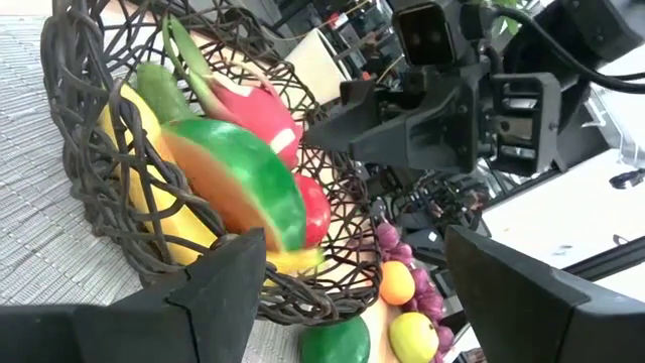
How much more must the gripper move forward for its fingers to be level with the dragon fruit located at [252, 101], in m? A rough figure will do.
The gripper's remaining advance to be level with the dragon fruit located at [252, 101] is 0.20 metres.
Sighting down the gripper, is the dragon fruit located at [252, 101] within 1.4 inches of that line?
No.
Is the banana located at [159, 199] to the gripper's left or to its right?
In this image, the banana located at [159, 199] sits on the gripper's left.
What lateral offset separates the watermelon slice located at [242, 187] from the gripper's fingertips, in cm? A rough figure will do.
Measured sideways from the fingers, the position of the watermelon slice located at [242, 187] is 6 centimetres left.
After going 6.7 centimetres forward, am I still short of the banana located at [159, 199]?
No.
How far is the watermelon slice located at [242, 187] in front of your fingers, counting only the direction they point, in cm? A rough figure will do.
The forward offset of the watermelon slice located at [242, 187] from the gripper's fingertips along the gripper's axis is 9 centimetres.
